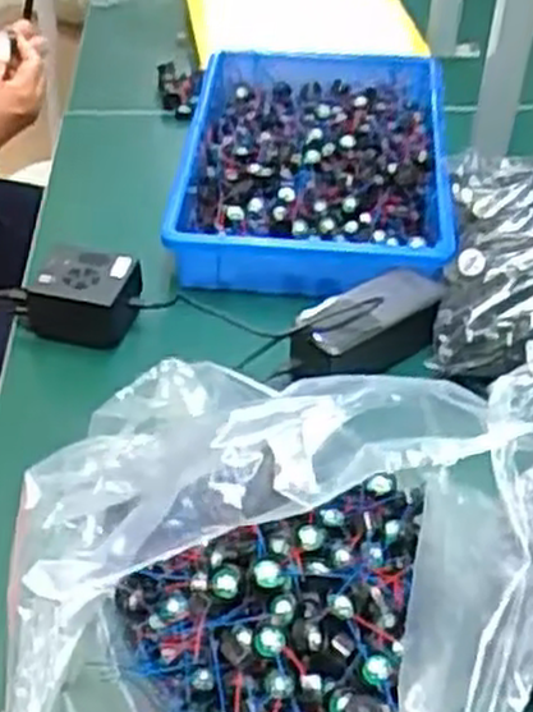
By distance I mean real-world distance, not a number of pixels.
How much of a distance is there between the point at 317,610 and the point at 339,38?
109.6cm

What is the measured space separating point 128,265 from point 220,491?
43.7cm

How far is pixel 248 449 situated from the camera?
450mm

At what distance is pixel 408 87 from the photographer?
106.9 centimetres

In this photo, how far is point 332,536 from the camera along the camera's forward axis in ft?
1.866

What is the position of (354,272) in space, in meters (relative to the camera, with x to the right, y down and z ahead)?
(0.075, -0.070, 0.874)

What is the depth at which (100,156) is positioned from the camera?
4.023 feet

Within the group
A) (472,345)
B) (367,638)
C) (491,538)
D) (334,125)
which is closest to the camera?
(367,638)

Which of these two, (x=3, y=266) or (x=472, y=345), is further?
(x=3, y=266)

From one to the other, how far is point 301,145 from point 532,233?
0.294m

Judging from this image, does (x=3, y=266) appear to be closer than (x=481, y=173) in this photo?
No

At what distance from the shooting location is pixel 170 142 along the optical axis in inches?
46.89

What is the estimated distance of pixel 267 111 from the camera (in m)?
1.078

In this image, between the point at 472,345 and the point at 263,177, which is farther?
the point at 263,177

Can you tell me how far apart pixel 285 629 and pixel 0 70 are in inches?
33.69

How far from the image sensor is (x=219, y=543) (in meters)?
0.562

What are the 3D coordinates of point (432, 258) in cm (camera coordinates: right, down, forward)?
(13.6, -7.8, 84.3)

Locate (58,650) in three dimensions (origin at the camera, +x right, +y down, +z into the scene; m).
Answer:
(-0.101, 0.142, 0.465)

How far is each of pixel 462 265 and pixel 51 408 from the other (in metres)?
0.358

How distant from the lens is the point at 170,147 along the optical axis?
47.01 inches

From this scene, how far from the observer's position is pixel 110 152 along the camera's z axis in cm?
121.7

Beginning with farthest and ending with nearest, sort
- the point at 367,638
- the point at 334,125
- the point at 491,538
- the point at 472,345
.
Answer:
1. the point at 334,125
2. the point at 472,345
3. the point at 491,538
4. the point at 367,638

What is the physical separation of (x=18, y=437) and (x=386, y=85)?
1.761 ft
